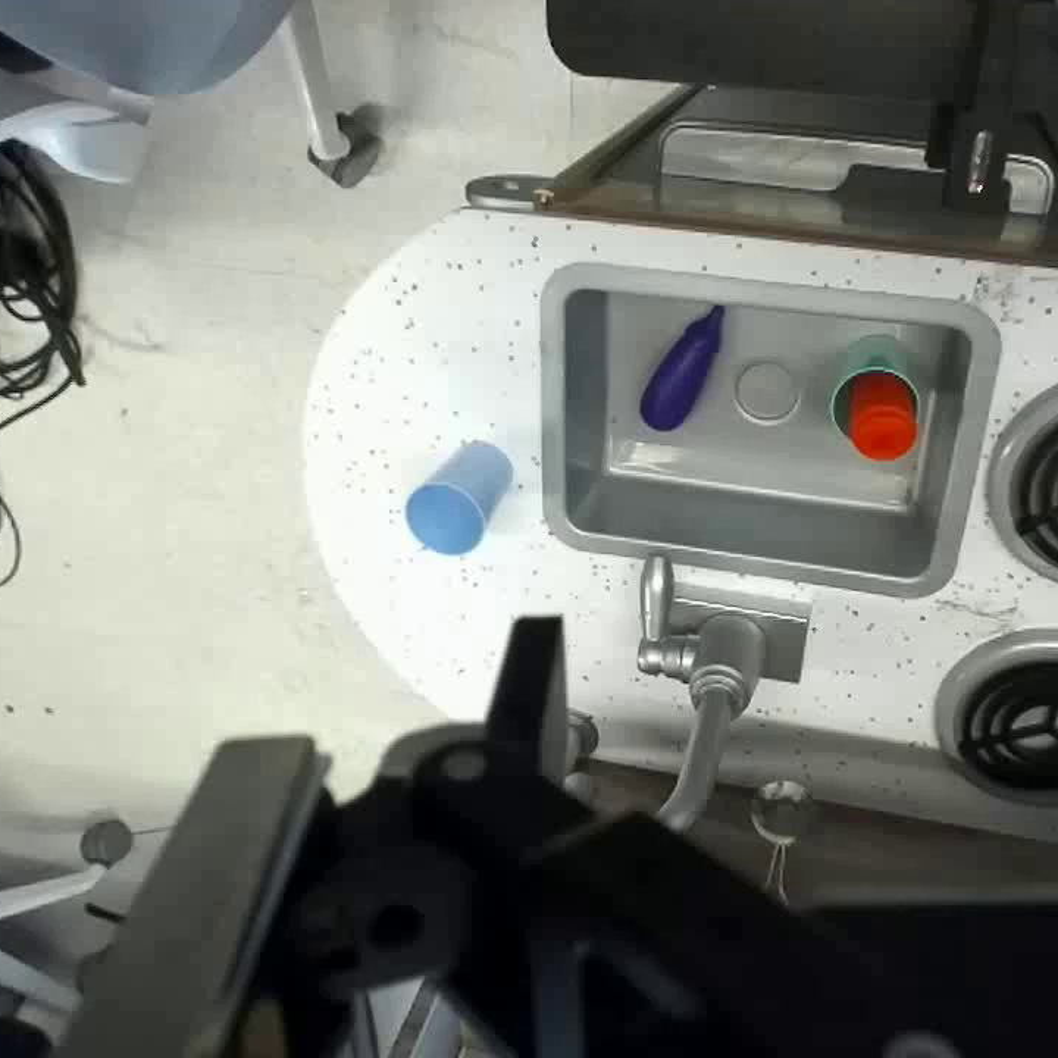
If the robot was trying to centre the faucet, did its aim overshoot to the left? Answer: Yes
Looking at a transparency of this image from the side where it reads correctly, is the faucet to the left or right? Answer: Right
